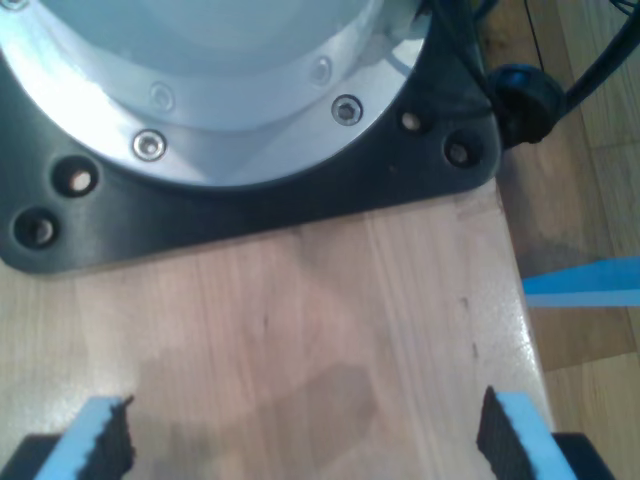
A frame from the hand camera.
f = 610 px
Input: For this photo, is the spot at (307, 318) or the spot at (356, 36) closer to the camera?
Output: the spot at (356, 36)
Input: What's the z-distance of the spot at (383, 140) from the camera? [centimeters]
Output: 16.7 centimetres
Input: Figure out whether the spot at (243, 132) or the spot at (4, 280) is nearer the camera.
Output: the spot at (243, 132)
